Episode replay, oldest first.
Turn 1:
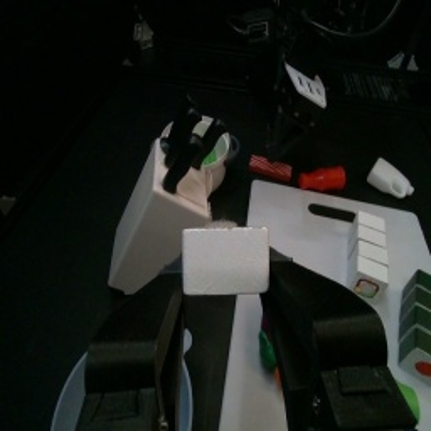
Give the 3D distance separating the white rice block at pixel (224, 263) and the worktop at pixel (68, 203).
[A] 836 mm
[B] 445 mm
[B]
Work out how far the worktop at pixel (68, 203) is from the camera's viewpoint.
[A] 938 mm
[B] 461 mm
[B]
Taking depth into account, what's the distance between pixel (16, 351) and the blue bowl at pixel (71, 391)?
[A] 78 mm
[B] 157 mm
[B]
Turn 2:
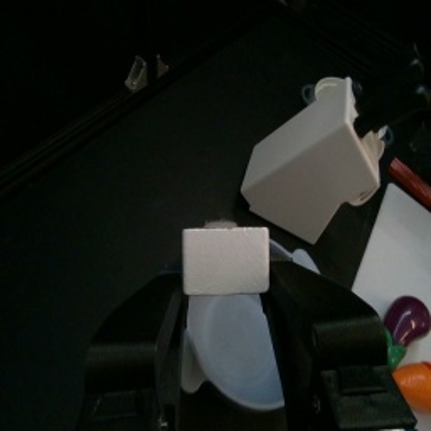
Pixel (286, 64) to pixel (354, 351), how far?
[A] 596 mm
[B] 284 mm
[A]
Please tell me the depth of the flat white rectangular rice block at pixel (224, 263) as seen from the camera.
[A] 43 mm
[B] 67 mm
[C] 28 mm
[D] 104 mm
[D]
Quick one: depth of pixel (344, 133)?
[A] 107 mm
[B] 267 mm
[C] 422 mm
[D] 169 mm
[B]
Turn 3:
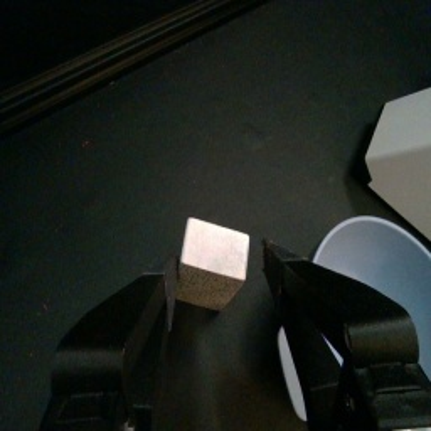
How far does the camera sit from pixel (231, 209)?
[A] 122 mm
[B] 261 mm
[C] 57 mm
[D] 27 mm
[B]
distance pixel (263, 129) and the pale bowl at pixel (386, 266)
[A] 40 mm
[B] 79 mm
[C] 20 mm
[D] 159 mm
[D]
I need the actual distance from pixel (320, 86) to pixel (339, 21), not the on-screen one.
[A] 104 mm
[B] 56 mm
[A]
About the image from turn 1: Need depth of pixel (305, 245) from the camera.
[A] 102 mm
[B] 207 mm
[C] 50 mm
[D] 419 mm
[D]
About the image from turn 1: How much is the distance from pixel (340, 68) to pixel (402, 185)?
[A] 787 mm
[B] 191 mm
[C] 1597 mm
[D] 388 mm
[D]
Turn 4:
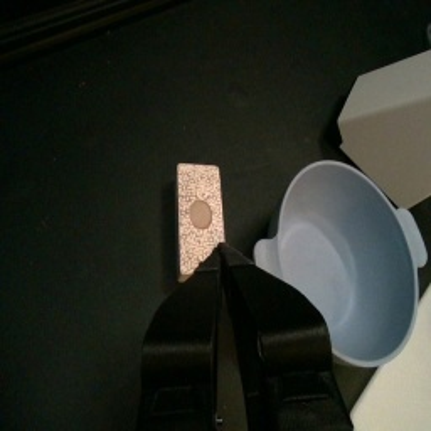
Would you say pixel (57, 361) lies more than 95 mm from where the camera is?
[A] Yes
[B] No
[A]
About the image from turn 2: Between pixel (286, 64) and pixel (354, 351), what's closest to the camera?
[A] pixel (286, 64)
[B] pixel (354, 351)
[B]
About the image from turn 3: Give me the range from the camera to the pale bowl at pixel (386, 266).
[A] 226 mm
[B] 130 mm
[A]
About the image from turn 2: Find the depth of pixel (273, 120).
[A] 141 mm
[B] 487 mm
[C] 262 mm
[B]
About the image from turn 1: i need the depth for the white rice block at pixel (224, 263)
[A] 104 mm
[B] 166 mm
[A]
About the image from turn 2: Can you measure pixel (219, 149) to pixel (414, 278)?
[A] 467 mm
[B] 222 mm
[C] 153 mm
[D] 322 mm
[D]
